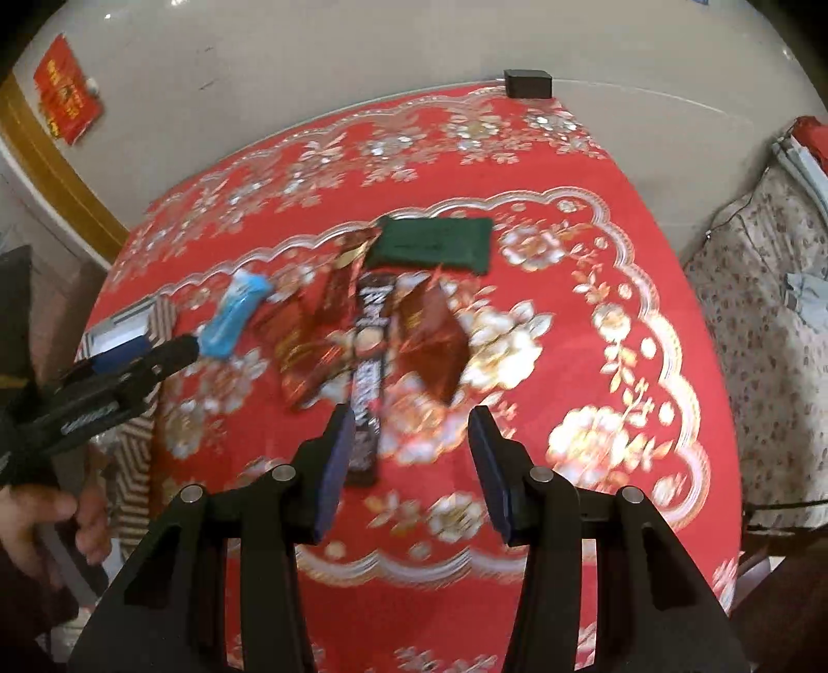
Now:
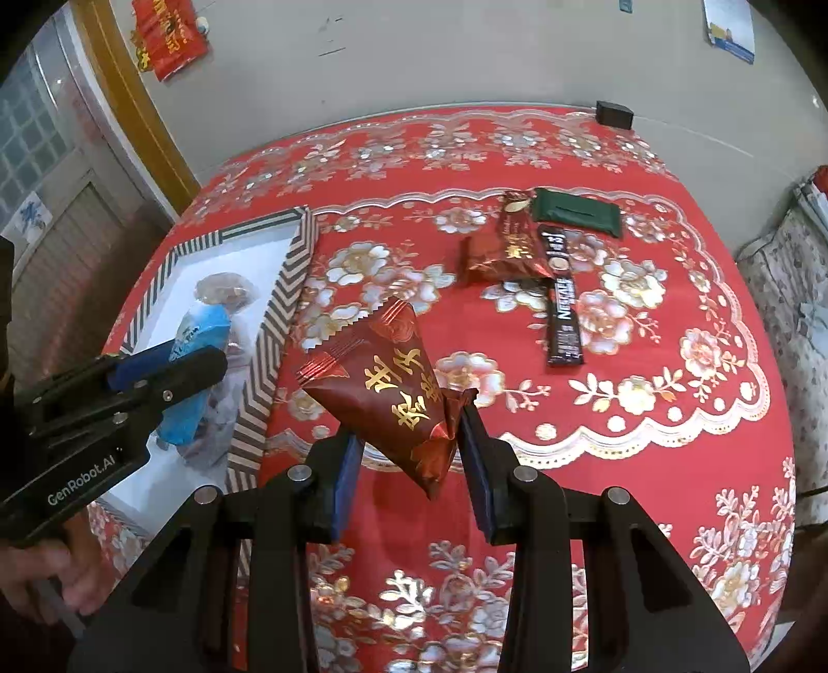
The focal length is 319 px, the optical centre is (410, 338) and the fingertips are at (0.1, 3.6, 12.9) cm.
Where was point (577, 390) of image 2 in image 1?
[371, 511]
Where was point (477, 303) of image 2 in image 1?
[279, 401]
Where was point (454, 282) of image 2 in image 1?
[265, 371]
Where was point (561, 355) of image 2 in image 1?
[347, 473]
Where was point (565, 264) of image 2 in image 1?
[378, 337]
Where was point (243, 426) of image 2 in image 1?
[125, 516]
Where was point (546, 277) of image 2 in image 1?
[350, 360]
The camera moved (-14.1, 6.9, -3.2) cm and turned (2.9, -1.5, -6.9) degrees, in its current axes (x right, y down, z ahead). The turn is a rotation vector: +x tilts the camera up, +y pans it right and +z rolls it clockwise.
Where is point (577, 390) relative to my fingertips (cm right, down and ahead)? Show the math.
In image 1: (371, 511)
Lens distortion: too large to triangulate
Depth by eye ≈ 19.0 cm
Right of the camera ≈ 11.1 cm
Down from the camera ≈ 3.5 cm
From the fingertips = (right, down, depth) − fingertips = (11.1, 3.5, 19.0) − (0.1, 3.6, 12.9) = (11.0, -0.1, 6.1) cm
Between the fingers? no
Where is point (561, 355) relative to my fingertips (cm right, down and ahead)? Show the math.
In image 1: (347, 473)
Lens distortion: too large to triangulate
Depth by eye ≈ 19.5 cm
Right of the camera ≈ 10.0 cm
Down from the camera ≈ 1.1 cm
From the fingertips = (right, down, depth) − fingertips = (10.0, 1.1, 19.5) − (0.1, 3.6, 12.9) = (9.9, -2.5, 6.6) cm
Between the fingers? no
